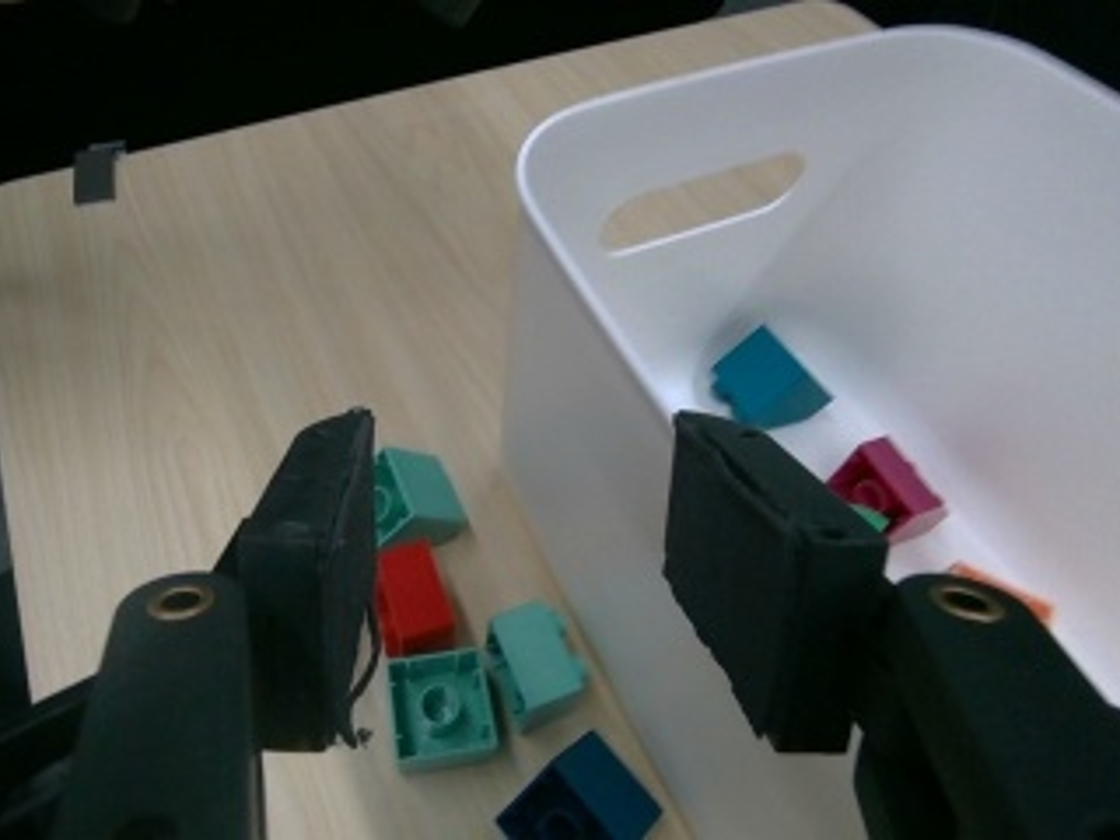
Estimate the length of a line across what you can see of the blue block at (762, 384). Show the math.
True size ≈ 3.9 cm
Edges: (733, 352), (797, 422)
Size in pixels = sqrt((797 - 733)^2 + (422 - 352)^2) = 95 px
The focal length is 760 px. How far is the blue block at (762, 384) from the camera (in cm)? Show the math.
Depth = focal length * true size / size in pixels = 760 * 3.9 / 95 = 31.2 cm
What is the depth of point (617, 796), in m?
0.221
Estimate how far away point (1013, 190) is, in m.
0.248
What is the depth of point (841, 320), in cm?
31.8
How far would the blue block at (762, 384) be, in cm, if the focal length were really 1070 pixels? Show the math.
Depth = focal length * true size / size in pixels = 1070 * 3.9 / 95 = 43.9 cm
